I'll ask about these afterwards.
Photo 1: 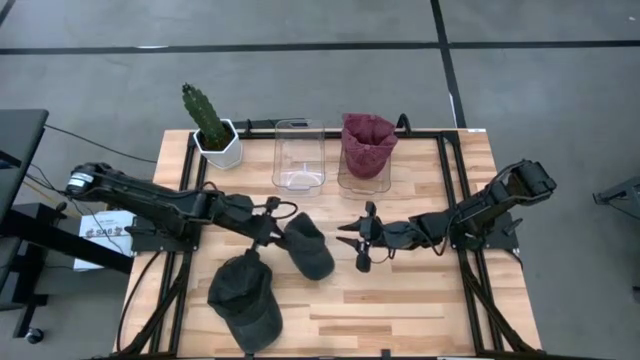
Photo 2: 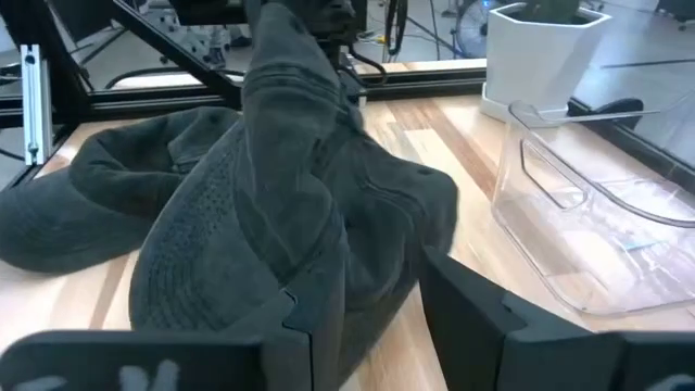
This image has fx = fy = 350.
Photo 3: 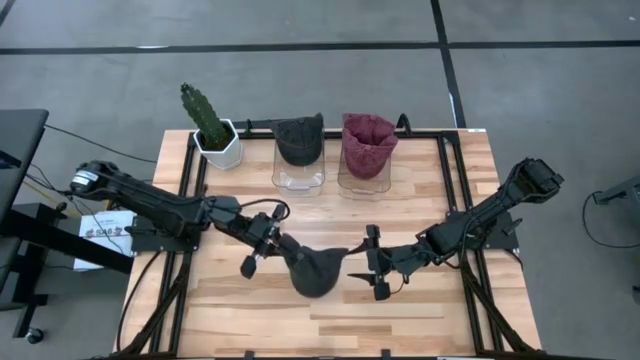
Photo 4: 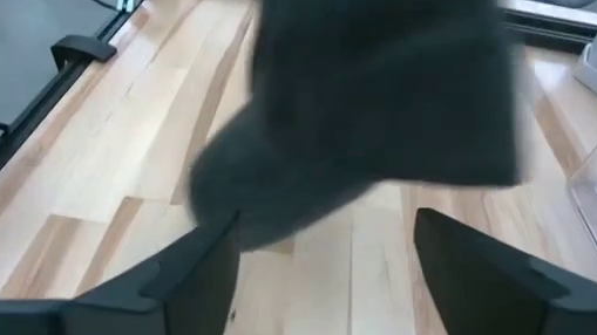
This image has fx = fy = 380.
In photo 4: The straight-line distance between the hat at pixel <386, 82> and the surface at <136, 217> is 240 mm.
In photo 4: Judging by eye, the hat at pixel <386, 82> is 92 mm from the camera.
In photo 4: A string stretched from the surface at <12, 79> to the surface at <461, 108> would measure 1853 mm.
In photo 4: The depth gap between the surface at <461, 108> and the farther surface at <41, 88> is 261 mm.
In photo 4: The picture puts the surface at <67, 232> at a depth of 262 mm.
